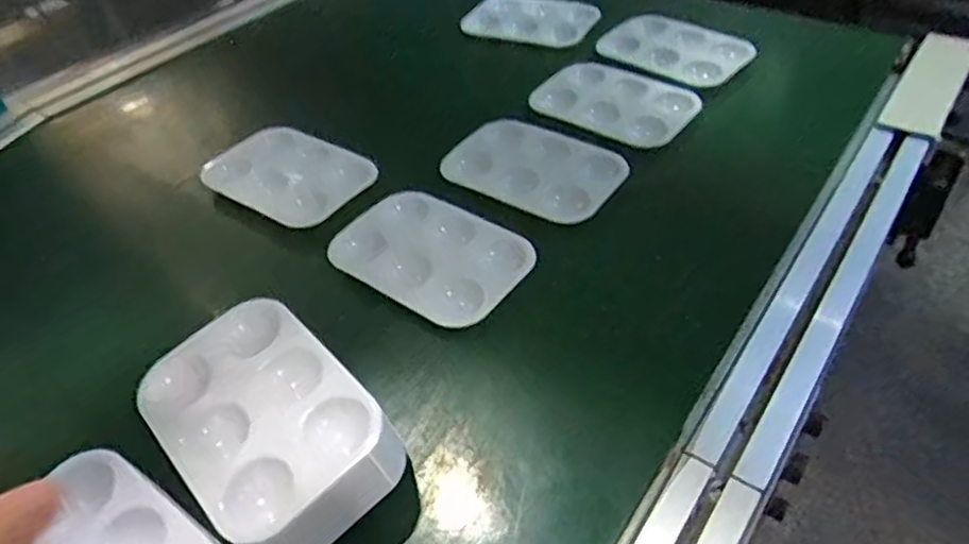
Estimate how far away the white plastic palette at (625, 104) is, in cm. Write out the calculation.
Endpoints: (543, 81), (686, 126)
Real size ≈ 12.3 cm
Size in pixels = √((686 − 543)² + (126 − 81)²) = 150 px
Focal length ≈ 700 px
Depth = focal length × real size / size in pixels = 700 × 12.3 / 150 = 57.4 cm
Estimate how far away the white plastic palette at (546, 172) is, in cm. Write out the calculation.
Endpoints: (458, 144), (611, 196)
Real size ≈ 11.9 cm
Size in pixels = √((611 − 458)² + (196 − 144)²) = 162 px
Depth = focal length × real size / size in pixels = 700 × 11.9 / 162 = 51.4 cm
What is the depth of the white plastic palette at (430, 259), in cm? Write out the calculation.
Endpoints: (360, 214), (505, 297)
Real size ≈ 10.8 cm
Size in pixels = √((505 − 360)² + (297 − 214)²) = 167 px
Depth = focal length × real size / size in pixels = 700 × 10.8 / 167 = 45.3 cm
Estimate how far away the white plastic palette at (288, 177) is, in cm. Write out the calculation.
Endpoints: (199, 178), (378, 170)
Real size ≈ 13.5 cm
Size in pixels = √((378 − 199)² + (178 − 170)²) = 179 px
Depth = focal length × real size / size in pixels = 700 × 13.5 / 179 = 52.8 cm
